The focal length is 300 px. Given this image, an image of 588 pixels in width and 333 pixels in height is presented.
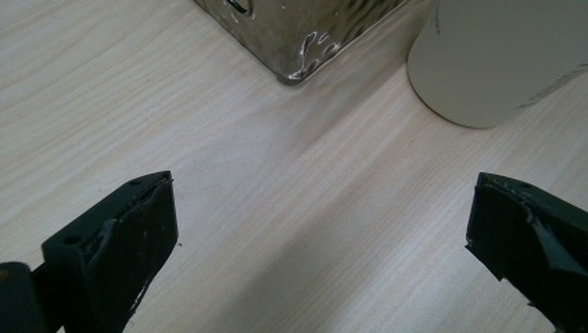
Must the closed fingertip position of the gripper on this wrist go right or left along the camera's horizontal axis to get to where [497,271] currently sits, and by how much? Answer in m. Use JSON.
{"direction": "right", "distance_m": 0.044}

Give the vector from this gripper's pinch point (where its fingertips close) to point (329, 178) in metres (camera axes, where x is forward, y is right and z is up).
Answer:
(0.057, 0.010, 0.001)

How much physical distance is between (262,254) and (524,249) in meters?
0.113

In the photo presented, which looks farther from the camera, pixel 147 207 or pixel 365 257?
pixel 365 257

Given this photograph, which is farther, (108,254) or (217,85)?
(217,85)

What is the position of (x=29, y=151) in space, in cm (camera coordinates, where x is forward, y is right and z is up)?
(16.6, -14.7, 0.8)

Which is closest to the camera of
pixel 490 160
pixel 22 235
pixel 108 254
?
pixel 108 254

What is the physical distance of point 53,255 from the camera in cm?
5.6

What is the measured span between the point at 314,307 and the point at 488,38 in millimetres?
149

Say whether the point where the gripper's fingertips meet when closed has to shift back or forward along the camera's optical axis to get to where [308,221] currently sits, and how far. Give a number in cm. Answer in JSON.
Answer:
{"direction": "forward", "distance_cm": 4.8}

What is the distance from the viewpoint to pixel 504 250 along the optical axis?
0.077 metres

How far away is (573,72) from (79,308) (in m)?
0.195

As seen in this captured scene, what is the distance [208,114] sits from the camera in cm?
18.0

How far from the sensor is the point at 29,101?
176 mm

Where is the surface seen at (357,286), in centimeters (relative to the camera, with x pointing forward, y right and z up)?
(15.1, 3.2, -6.0)

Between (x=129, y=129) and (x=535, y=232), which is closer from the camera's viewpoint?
(x=535, y=232)

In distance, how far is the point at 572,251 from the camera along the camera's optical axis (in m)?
0.061

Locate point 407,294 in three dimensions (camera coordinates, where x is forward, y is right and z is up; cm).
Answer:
(15.1, 5.7, -6.5)

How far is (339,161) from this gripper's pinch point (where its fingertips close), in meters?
0.063

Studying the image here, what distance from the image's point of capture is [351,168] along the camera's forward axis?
0.567ft

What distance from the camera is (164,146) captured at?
0.171m

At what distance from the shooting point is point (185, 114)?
0.586 feet

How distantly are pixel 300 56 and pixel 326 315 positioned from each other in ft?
0.448

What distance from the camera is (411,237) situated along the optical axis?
0.161 metres

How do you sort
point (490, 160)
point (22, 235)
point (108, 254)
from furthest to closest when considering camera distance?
1. point (490, 160)
2. point (22, 235)
3. point (108, 254)

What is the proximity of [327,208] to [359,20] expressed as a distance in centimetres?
11.7

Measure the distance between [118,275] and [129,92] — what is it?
0.150 metres
